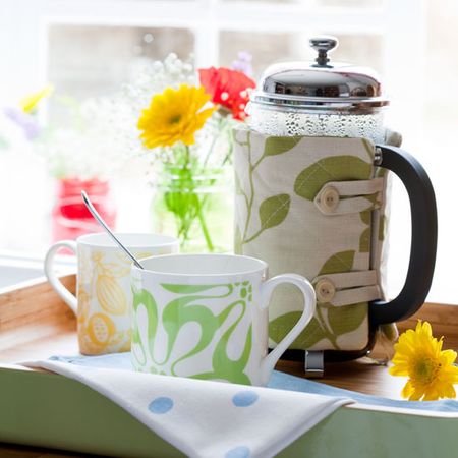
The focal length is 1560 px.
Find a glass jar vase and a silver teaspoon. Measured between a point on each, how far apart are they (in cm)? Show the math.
Glass jar vase: pixel (194, 208), depth ≈ 129.6 cm
Silver teaspoon: pixel (107, 228), depth ≈ 108.3 cm
Gap across the image ≈ 5.9 cm
Depth gap = 129.6 - 108.3 = 21.3 cm
Total distance = √(gap across the image² + depth gap²) = √(5.9² + 21.3²) = 22.1 cm
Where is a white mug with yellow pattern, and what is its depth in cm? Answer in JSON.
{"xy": [104, 286], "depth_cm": 112.4}
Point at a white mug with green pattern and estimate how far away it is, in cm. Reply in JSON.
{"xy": [209, 318], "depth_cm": 99.6}
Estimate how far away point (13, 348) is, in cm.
116.9
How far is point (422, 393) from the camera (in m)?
1.036
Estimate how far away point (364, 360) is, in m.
1.144
